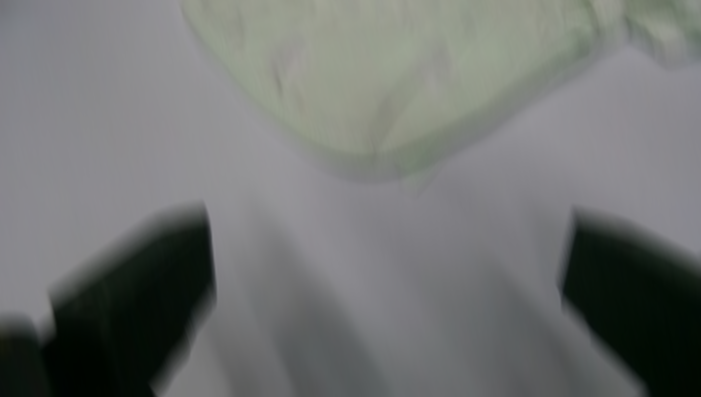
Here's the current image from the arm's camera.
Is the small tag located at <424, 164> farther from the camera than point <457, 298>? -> Yes.
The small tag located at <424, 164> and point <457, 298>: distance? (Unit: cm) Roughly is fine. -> About 5 centimeters.
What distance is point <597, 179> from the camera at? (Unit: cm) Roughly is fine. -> About 12 centimeters.
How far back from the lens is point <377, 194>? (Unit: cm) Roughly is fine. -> About 13 centimeters.
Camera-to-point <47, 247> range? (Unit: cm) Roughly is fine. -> About 14 centimeters.
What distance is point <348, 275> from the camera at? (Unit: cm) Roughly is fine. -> About 12 centimeters.
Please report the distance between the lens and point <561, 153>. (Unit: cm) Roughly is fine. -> About 13 centimeters.
